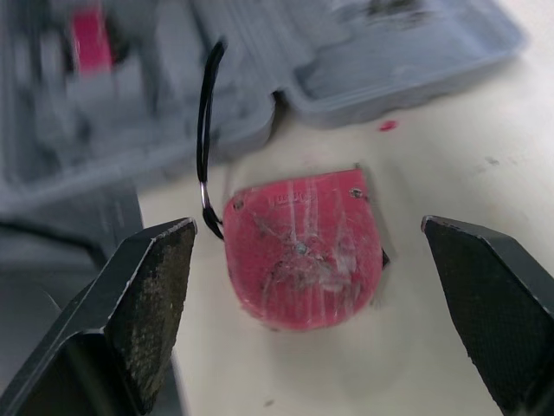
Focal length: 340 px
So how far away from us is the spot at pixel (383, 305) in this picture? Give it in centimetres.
12.8 centimetres

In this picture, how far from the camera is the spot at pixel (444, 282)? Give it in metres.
0.090 metres

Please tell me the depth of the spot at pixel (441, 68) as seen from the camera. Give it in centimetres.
16.3 centimetres

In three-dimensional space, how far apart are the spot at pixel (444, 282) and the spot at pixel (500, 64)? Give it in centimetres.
13.4 centimetres

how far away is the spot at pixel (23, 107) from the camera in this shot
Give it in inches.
6.0 inches

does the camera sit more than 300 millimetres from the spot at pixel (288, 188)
nope

